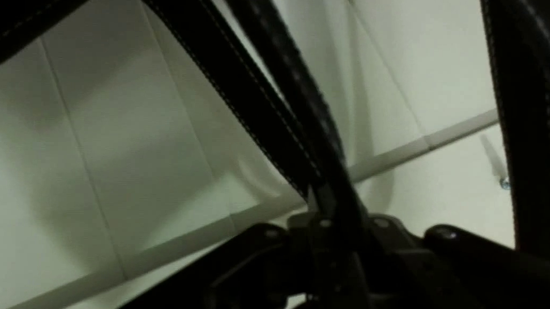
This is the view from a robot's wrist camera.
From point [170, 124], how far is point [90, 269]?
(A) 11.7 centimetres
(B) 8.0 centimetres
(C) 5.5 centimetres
A
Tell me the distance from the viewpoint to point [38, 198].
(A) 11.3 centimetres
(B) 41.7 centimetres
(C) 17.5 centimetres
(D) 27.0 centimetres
D
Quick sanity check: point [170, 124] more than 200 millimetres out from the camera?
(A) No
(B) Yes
B
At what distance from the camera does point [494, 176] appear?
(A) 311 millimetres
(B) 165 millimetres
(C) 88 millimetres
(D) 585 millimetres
A
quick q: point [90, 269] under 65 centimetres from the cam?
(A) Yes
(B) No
A
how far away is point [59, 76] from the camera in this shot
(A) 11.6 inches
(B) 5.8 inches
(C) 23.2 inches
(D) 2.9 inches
A
